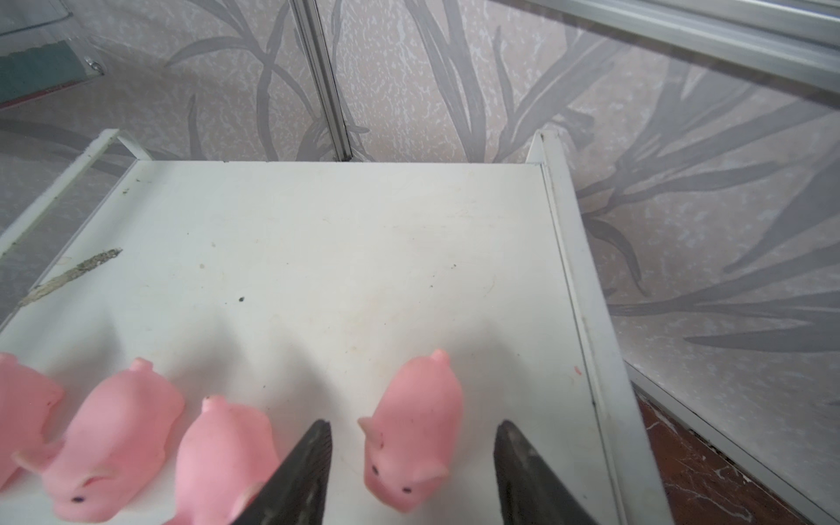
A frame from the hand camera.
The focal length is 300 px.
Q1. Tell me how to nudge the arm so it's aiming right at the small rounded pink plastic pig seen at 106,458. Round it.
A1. left: 4 inches, down: 0 inches

